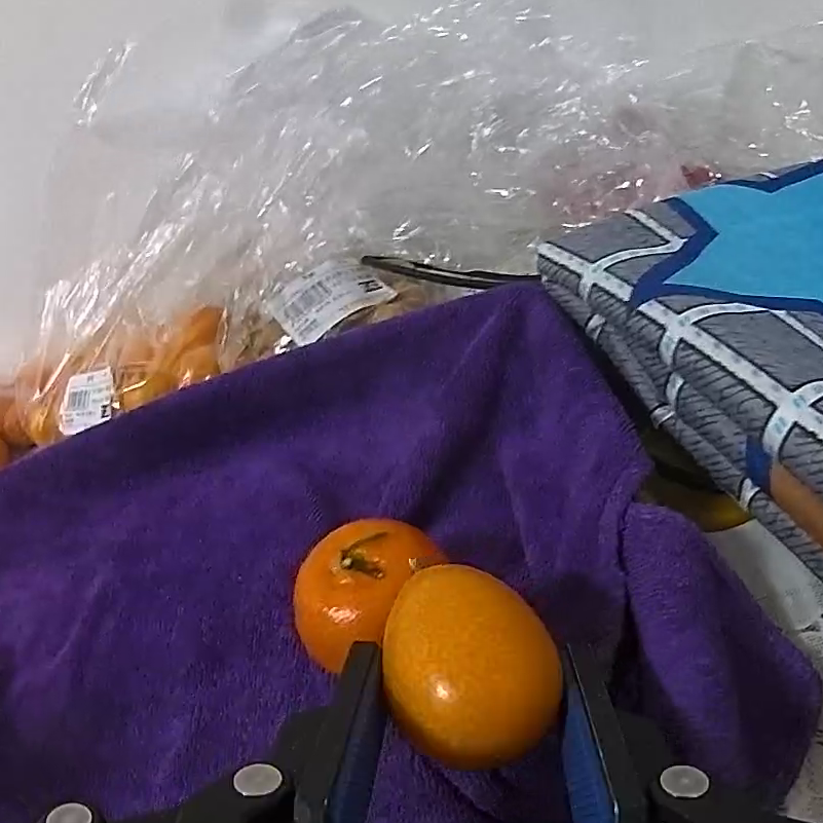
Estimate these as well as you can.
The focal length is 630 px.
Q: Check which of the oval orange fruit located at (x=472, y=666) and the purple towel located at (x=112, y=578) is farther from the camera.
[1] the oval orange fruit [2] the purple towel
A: [2]
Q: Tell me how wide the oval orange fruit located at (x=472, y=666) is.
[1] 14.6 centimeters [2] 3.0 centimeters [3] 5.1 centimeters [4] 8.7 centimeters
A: [2]
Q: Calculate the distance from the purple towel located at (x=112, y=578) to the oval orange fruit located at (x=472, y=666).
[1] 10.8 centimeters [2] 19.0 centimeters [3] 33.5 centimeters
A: [2]
